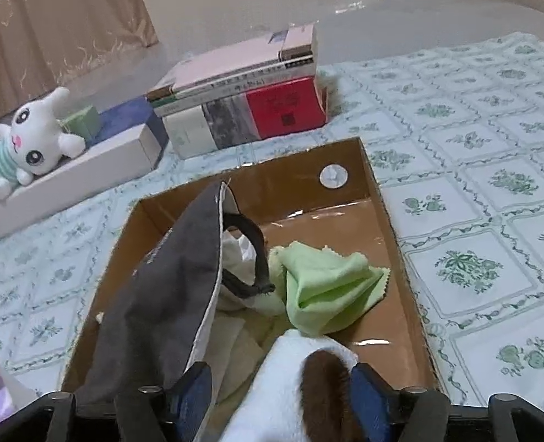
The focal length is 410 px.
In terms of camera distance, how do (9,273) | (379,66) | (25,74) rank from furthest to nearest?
(25,74) → (379,66) → (9,273)

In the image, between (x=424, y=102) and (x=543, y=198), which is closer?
(x=543, y=198)

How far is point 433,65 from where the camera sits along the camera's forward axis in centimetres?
62.3

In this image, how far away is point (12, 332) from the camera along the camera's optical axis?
38.7 centimetres

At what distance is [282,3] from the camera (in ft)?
4.068

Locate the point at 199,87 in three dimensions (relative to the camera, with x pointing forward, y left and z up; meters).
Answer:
(0.523, 0.095, 0.178)

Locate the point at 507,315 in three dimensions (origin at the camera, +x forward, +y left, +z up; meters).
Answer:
(0.242, -0.160, -0.060)

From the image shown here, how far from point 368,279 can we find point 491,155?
229 millimetres

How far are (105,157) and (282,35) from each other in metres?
0.316

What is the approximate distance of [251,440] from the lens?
0.188 metres

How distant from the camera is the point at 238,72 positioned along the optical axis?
51.1cm

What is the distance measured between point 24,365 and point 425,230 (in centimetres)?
39.9

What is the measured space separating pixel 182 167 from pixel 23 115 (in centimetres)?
28.2

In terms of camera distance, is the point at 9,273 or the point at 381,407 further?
the point at 9,273

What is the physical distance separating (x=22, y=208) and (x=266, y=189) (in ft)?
1.461

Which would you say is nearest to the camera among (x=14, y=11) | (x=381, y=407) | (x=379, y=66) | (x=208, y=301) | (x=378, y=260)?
(x=381, y=407)

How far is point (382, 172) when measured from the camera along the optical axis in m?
0.409

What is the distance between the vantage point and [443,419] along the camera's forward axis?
7.4 cm

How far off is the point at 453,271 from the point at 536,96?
371 millimetres

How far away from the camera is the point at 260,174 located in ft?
1.173

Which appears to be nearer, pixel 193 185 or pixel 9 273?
pixel 193 185

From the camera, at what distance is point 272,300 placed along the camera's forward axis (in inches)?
10.23

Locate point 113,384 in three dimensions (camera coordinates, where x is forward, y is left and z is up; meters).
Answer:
(0.186, 0.081, -0.081)
